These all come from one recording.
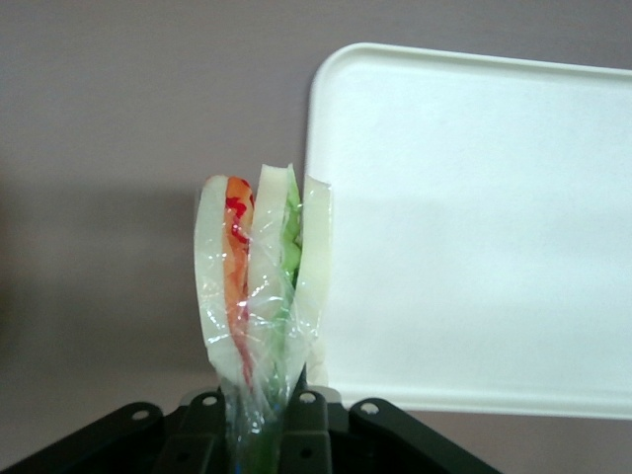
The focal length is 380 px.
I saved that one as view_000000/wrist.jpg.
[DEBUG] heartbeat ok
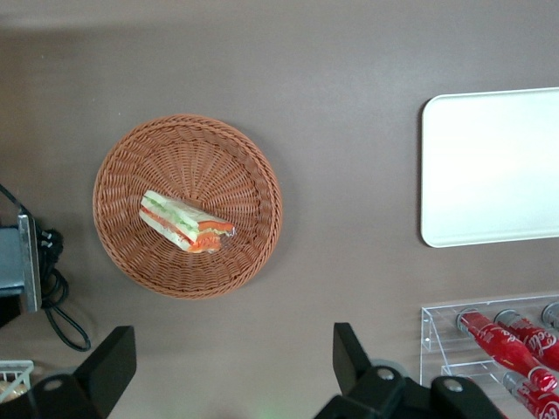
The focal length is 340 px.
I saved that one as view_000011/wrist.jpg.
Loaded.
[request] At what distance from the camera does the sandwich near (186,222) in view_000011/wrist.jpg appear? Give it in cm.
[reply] about 50.2cm
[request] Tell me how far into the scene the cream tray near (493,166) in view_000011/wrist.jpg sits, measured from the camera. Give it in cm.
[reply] about 60.1cm
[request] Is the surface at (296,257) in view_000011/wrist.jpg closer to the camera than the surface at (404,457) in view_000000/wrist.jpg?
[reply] no
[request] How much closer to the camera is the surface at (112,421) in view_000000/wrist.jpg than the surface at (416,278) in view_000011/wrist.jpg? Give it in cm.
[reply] 52.9cm
